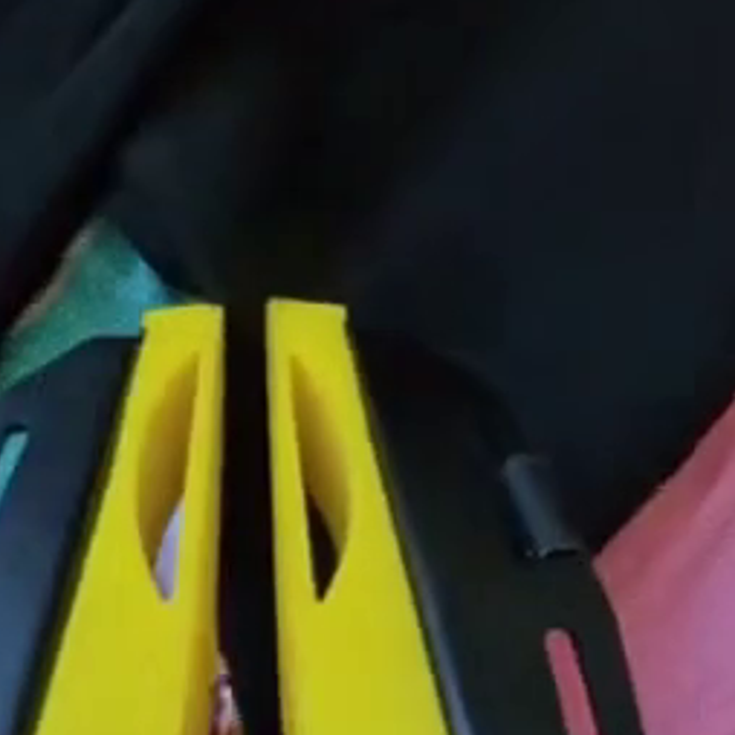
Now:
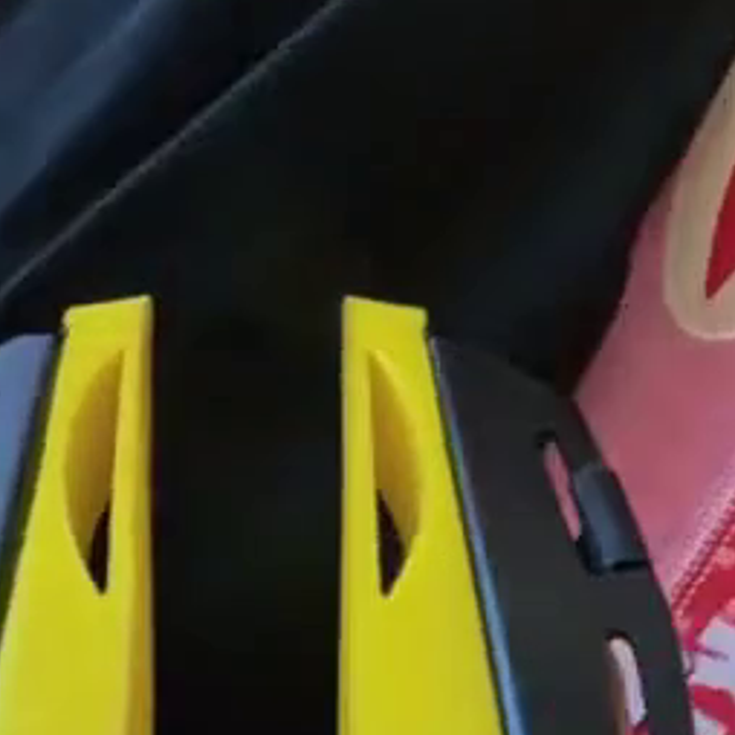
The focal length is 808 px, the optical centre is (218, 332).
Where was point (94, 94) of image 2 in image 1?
out of view
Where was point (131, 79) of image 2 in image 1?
out of view
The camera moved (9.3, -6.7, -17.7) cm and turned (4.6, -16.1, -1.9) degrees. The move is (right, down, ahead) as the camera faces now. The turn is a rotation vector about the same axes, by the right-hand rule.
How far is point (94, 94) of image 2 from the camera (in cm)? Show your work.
Same point in image 1: out of view, so can't triangulate
Depth by eye: about 43.2 cm
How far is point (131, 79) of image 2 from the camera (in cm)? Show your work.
Same point in image 1: out of view, so can't triangulate
Depth by eye: about 42.3 cm
